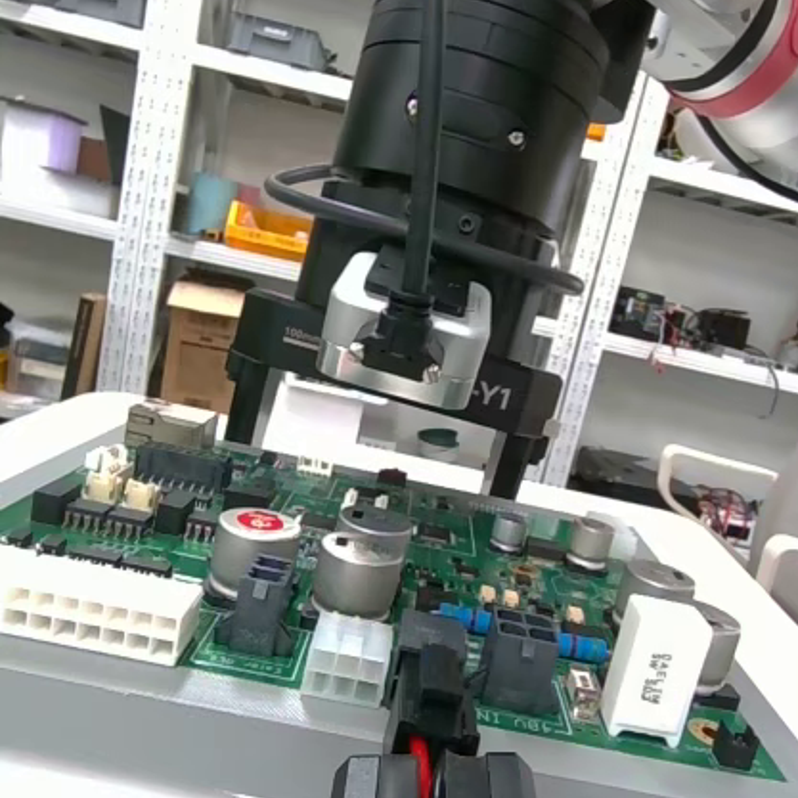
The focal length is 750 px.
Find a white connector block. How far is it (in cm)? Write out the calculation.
Pixel: (66, 601)
Edge pixels: (85, 650), (102, 567)
Size in pixels = sqrt((102 - 85)**2 + (650 - 567)**2) = 85 px
Actual size ~ 1.6 cm
Distance from the camera = focal length * actual size / size in pixels = 750 * 1.6 / 85 = 14.1 cm
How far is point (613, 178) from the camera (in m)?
2.135
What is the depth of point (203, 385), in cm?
244.4
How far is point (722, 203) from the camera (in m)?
2.693
